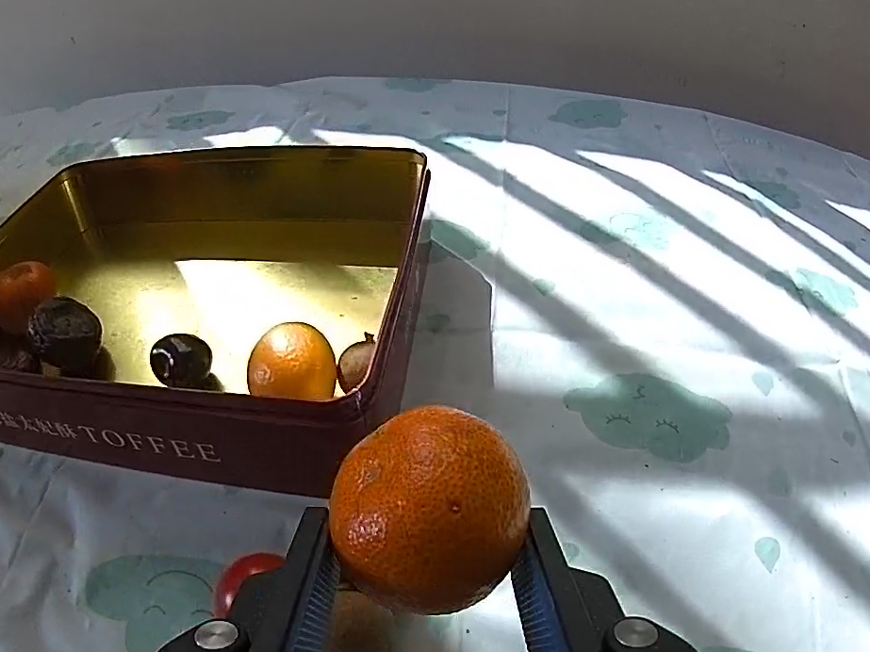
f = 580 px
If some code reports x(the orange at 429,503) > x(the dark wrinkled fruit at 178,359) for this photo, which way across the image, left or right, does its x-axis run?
right
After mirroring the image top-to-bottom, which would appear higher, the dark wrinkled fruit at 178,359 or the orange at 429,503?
the orange
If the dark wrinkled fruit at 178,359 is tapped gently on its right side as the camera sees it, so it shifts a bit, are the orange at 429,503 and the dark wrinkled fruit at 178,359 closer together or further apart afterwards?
further apart
